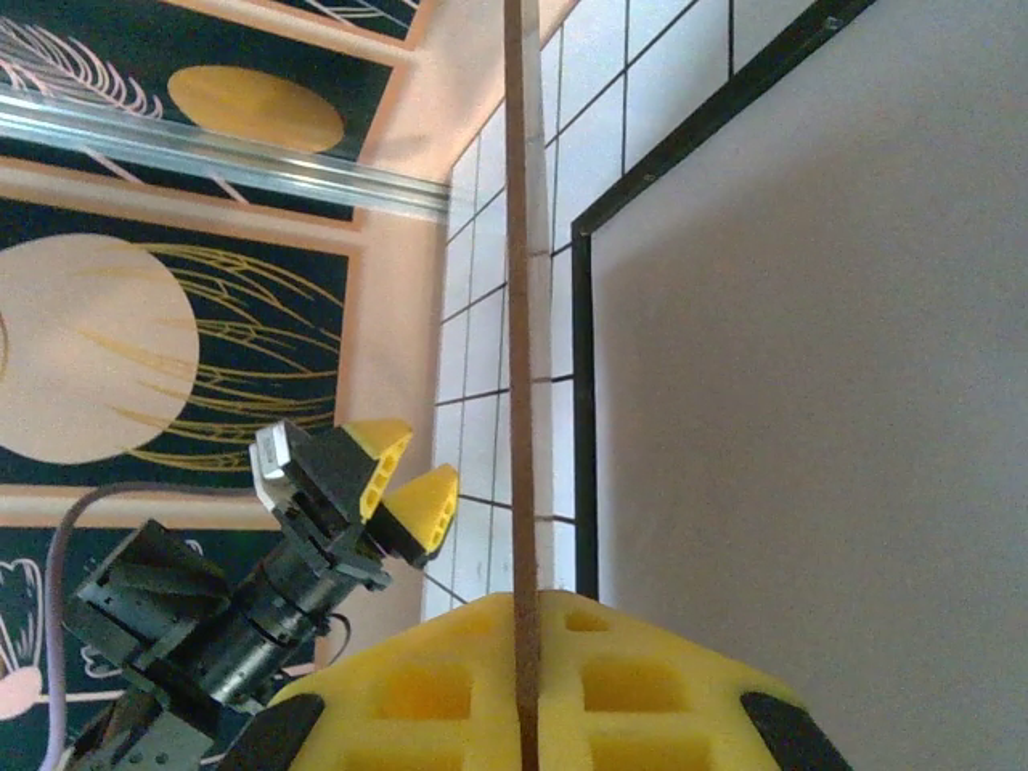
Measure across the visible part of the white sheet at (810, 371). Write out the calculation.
Actual size ≈ 26.7 cm
Edges: (810, 58), (810, 705)
Size in pixels = 705 - 58 = 647 px
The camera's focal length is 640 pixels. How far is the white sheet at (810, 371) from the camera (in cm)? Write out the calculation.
Distance = focal length × actual size / size in pixels = 640 × 26.7 / 647 = 26.4 cm
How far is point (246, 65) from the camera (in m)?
0.60
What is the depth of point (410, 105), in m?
0.66
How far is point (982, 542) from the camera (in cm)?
19.1
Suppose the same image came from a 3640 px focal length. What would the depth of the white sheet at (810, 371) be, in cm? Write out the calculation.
Distance = focal length × actual size / size in pixels = 3640 × 26.7 / 647 = 150.2 cm
